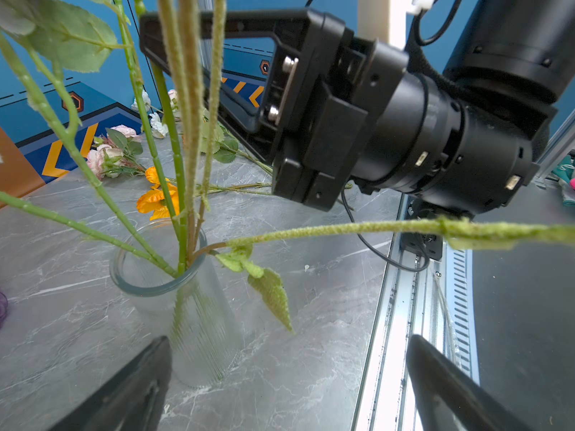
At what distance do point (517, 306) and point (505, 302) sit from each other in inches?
0.63

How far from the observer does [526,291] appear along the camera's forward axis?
39.6cm

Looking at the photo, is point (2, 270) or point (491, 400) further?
point (2, 270)

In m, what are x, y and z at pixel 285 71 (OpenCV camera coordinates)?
(-0.001, -0.061, 0.109)

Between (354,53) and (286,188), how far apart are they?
0.060 meters

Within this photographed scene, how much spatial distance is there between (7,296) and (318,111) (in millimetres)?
527

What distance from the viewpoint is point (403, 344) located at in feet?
1.113

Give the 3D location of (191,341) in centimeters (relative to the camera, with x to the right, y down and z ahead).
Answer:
(-8.7, 10.7, 22.3)

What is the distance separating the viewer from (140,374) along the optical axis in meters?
0.074

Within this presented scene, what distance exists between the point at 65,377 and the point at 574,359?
2.175 ft

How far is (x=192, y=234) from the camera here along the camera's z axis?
0.545 ft

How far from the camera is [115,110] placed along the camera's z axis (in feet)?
2.128

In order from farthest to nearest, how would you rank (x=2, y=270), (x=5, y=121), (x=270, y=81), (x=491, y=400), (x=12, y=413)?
(x=5, y=121), (x=2, y=270), (x=12, y=413), (x=270, y=81), (x=491, y=400)

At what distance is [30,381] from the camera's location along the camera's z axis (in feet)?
0.967

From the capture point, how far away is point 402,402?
0.296 metres

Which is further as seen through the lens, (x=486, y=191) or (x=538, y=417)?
(x=538, y=417)

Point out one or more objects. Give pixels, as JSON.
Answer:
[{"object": "clear ribbed vase", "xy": [180, 298]}]

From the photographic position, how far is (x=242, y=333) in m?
0.340
